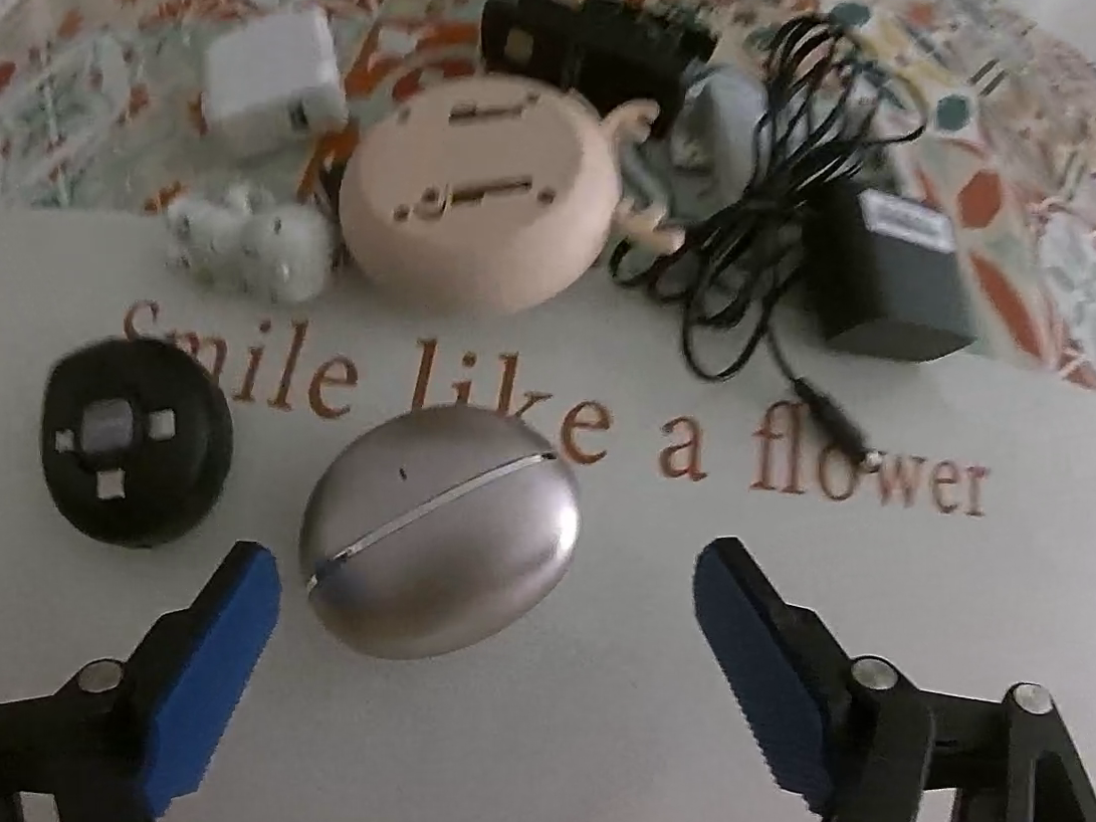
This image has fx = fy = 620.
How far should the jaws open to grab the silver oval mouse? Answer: about 2.4 inches
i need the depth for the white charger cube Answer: about 6.4 inches
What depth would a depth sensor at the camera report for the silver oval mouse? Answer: about 4.8 inches
